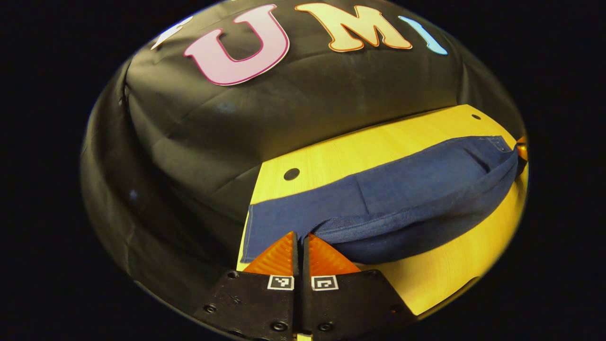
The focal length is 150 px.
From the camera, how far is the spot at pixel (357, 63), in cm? 26.1 cm
